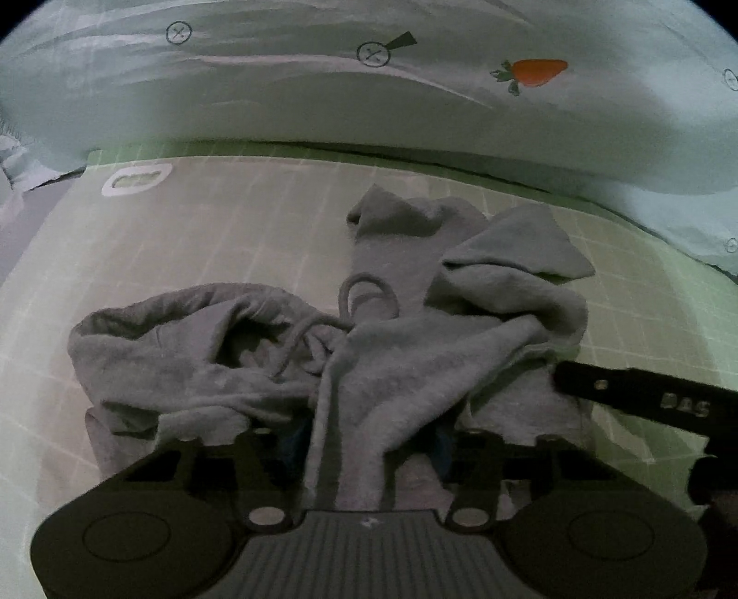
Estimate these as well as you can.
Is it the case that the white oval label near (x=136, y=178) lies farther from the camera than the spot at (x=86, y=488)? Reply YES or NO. YES
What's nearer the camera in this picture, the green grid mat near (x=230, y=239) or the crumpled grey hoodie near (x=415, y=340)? crumpled grey hoodie
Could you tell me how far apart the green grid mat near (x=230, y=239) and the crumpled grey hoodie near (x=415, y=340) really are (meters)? 0.176
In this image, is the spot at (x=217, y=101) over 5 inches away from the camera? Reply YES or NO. YES
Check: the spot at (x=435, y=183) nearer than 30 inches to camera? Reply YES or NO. YES
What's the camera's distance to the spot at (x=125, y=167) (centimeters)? 32.0
